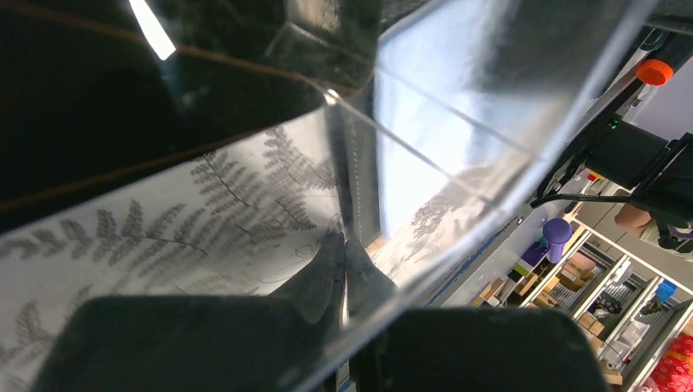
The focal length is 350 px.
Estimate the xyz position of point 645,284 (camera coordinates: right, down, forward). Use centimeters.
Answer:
(311.6, 89.0, 364.4)

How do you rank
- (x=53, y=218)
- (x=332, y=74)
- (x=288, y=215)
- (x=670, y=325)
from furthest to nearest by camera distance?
(x=670, y=325)
(x=288, y=215)
(x=332, y=74)
(x=53, y=218)

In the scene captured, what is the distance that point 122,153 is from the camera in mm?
69

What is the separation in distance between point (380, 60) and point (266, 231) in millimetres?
63

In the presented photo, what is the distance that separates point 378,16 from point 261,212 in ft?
0.21

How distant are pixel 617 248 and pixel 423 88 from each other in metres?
4.76

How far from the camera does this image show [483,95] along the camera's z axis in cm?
14.3

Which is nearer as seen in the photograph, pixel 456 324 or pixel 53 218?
pixel 456 324

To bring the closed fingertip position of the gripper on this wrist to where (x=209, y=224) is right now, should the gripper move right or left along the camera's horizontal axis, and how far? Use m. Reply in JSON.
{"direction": "left", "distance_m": 0.036}

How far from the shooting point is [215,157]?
84 millimetres

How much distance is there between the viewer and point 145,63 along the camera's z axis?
0.205 feet

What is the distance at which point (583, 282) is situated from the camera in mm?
3747

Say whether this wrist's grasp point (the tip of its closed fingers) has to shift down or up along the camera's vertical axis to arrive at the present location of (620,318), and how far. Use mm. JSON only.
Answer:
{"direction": "down", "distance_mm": 1161}

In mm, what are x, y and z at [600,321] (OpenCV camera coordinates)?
(2541, 1226, 3502)

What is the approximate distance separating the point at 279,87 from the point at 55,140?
1.77 inches

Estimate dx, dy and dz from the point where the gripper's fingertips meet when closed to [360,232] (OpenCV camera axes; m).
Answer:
(0.008, -0.004, 0.009)

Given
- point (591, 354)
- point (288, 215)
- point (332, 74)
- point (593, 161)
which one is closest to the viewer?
point (591, 354)

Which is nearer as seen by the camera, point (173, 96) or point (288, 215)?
point (173, 96)

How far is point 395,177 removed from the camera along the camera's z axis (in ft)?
0.46

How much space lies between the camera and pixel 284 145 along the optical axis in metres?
0.10

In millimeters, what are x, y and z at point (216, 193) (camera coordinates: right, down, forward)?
(-34, -2, 91)

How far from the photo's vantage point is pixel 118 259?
8.3cm

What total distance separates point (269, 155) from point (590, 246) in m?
4.81

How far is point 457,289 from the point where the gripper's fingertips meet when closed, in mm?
322

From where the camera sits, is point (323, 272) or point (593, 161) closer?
point (323, 272)

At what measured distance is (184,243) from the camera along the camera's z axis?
0.09m
